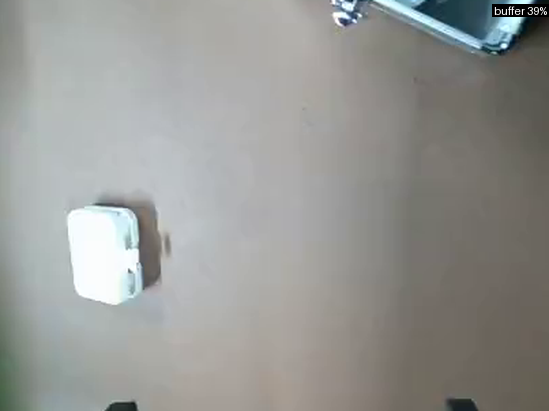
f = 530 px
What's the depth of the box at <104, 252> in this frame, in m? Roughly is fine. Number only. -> 0.61
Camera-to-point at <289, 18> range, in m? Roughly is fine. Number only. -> 0.53
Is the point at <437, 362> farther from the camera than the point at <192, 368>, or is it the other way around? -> point at <192, 368>
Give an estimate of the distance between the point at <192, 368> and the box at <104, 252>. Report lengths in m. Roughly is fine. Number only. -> 0.18
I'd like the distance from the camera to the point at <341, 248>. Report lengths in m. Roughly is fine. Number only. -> 0.57
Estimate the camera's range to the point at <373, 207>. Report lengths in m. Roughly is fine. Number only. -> 0.54
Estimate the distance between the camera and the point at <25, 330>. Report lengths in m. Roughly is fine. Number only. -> 0.75
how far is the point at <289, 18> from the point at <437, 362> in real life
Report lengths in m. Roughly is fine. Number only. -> 0.40
